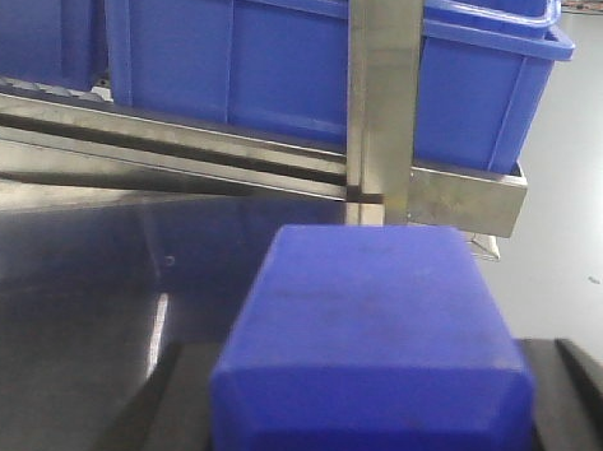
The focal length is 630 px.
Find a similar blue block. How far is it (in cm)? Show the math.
Location: (372, 380)
Edges: (212, 382), (532, 382)
Span in pixels = 532 - 212 = 320 px
True span ≈ 3.9 cm
Depth = focal length · true span / span in pixels = 630 · 3.9 / 320 = 7.7 cm
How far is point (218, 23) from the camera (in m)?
0.610
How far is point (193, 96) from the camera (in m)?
0.646
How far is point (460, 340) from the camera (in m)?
0.084
